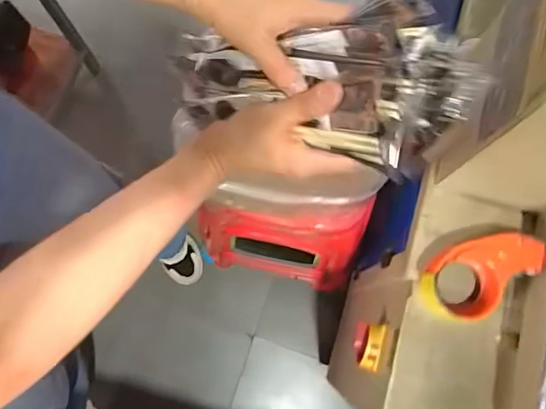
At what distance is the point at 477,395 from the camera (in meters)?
0.603

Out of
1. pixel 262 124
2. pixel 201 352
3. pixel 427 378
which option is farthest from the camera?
pixel 201 352

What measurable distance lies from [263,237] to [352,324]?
37.1 cm

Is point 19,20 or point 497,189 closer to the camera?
point 497,189

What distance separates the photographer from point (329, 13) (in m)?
0.359

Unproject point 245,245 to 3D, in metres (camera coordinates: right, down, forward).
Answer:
(-0.069, 0.100, 1.158)

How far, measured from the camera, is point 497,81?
0.514 metres

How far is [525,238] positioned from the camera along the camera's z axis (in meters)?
0.595

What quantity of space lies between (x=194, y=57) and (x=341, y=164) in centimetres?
16.5

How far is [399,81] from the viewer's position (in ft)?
0.972

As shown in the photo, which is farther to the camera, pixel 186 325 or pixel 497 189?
pixel 186 325

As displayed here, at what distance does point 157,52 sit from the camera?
1.271 metres

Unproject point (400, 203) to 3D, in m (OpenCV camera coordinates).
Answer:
(0.310, -0.002, 1.160)

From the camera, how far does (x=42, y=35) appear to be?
48.92 inches

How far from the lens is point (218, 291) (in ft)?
4.171

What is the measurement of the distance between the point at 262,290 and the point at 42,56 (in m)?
0.870

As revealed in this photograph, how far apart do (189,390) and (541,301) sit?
2.921ft

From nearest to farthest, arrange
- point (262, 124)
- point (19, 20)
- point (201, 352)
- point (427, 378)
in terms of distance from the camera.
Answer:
point (262, 124) → point (427, 378) → point (19, 20) → point (201, 352)

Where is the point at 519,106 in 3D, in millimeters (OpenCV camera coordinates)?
(234, -94, 449)

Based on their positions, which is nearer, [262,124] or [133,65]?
[262,124]

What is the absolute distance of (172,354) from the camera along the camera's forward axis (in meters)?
1.234

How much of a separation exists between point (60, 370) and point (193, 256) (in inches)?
15.54

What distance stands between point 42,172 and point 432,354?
0.548 meters
